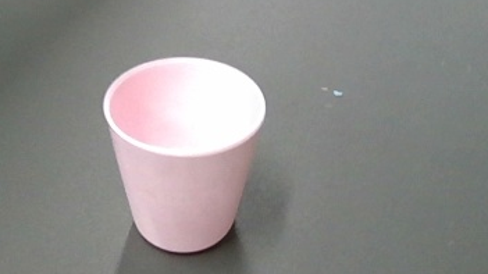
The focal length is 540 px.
- Edge to edge, how wide is the pink cup at 184,156?
A) 22 cm B) 39 cm C) 7 cm D) 12 cm
- C)
- Sanity check: how long is the pink cup at 184,156 really?
A) 6 cm B) 10 cm C) 4 cm
- B)
- Tell me the distance between the camera and the pink cup at 184,156.
A) 23 cm B) 37 cm
- A)
